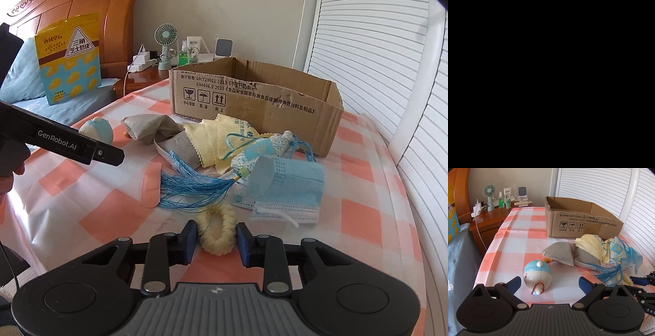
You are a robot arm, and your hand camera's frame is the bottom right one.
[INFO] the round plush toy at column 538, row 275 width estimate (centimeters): 4.2
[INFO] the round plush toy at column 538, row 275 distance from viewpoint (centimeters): 12.8
